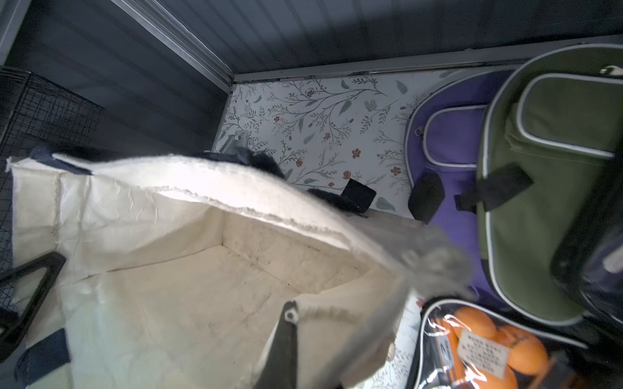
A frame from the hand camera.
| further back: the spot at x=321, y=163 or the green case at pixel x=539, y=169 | spot at x=321, y=163 |
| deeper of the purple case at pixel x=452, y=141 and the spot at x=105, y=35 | spot at x=105, y=35 |
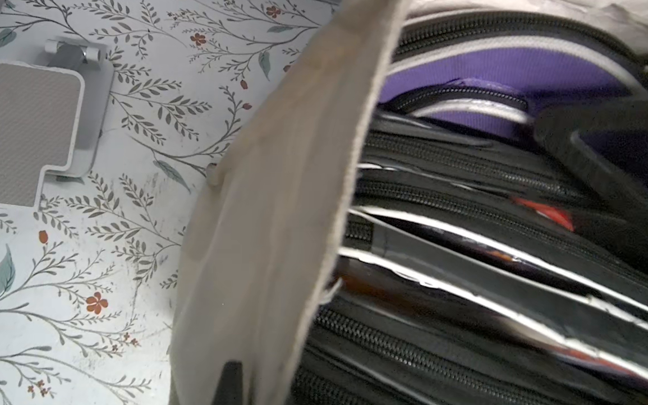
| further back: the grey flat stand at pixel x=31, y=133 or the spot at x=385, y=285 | grey flat stand at pixel x=31, y=133 |
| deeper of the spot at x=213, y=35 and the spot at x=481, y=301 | spot at x=213, y=35 |
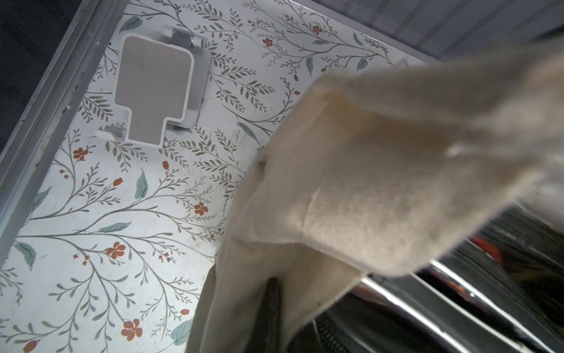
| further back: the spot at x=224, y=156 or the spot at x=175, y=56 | spot at x=224, y=156 |
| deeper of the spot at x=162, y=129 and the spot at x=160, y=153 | spot at x=160, y=153 |
